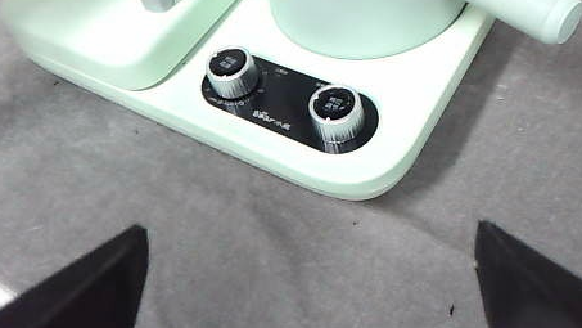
1. What's the along-axis gap between the gripper tips and the handle at (545, 9), in mm?
About 204 millimetres.
2. Estimate the left/right move needed to align the gripper with the handle at (545, 9). (Unit: mm)
125 millimetres to the right.
3. In the eye-in-hand camera, how far vertically is the handle at (545, 9) from the gripper's approach line, in mm?
6 millimetres up.
